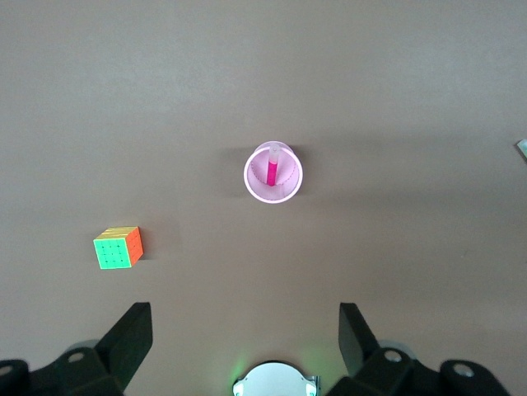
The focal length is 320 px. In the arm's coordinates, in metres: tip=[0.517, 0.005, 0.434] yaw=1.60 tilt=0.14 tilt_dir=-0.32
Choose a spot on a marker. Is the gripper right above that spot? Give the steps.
Marker: at (272, 172)
Spot straight below the gripper: (271, 183)
Error right in the picture ≈ 0.003 m
Error up in the picture ≈ 0.024 m
Picture right, in the arm's axes = (cos(yaw), sin(yaw)) = (cos(1.60), sin(1.60)) = (-0.029, 1.000)
Picture up, in the arm's axes = (-sin(yaw), cos(yaw)) = (-1.000, -0.029)
Move = error right × picture right + error up × picture up = 0.003 × (-0.029, 1.000) + 0.024 × (-1.000, -0.029) = (-0.024, 0.002) m
Target = tip + move = (0.517, 0.005) + (-0.024, 0.002) = (0.493, 0.007) m
Distance to move = √((-0.024)² + 0.002²) = 0.024 m
Lined up (within 0.02 m)? 0.024 ≥ 0.02, so no
